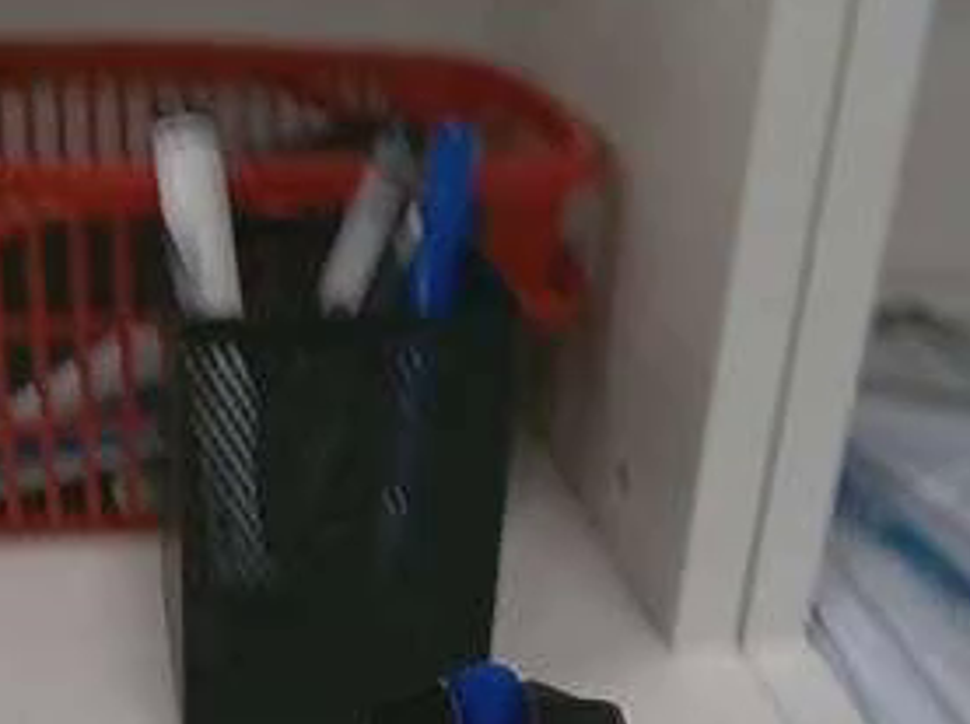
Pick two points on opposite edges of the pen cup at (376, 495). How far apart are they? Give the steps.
Actual size ≈ 7.1 cm
Edge pixels: (169, 486), (501, 501)
Size in pixels = sqrt((501 - 169)^2 + (501 - 486)^2) = 332 px
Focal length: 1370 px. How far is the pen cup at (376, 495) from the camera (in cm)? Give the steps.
Distance from the camera = focal length * actual size / size in pixels = 1370 * 7.1 / 332 = 29.3 cm
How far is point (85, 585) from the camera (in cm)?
37.5
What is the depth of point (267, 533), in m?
0.29
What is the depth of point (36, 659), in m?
0.34
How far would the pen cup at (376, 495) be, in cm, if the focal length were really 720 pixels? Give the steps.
Distance from the camera = focal length * actual size / size in pixels = 720 * 7.1 / 332 = 15.4 cm
